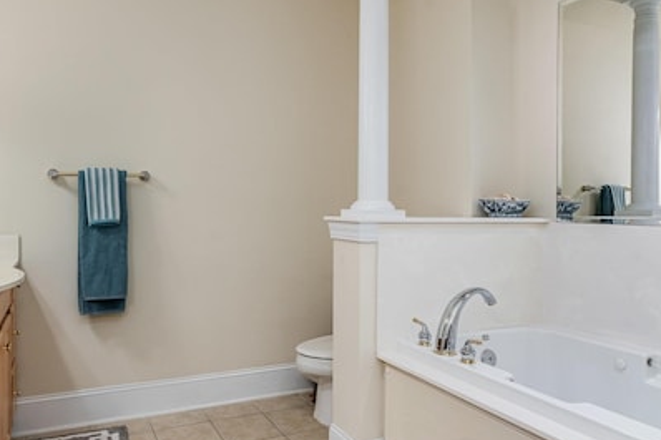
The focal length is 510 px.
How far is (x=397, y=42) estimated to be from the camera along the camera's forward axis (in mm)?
3049

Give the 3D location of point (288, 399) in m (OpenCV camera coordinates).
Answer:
(-0.26, 1.05, 3.02)

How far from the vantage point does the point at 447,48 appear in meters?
2.73

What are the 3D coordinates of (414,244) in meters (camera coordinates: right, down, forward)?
(0.34, 0.10, 2.20)

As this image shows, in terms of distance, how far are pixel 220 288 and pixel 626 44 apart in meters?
2.29

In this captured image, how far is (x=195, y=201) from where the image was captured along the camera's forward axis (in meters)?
2.82

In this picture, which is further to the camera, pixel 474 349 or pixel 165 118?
pixel 165 118

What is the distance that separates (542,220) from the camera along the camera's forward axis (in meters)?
2.56

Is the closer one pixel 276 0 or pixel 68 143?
pixel 68 143

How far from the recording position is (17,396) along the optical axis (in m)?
2.39

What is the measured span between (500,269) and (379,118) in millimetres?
905

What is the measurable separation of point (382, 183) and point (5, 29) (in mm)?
1972

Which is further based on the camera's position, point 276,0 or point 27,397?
point 276,0

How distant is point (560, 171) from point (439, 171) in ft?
1.86

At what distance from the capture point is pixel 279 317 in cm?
308

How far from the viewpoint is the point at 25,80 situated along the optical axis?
7.85 ft

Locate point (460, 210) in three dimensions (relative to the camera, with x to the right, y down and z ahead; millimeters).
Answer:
(647, -54, 2685)

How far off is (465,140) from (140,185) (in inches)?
67.3

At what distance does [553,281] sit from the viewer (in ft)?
8.42

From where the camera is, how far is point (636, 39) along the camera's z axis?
232 cm

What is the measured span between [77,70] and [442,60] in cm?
190
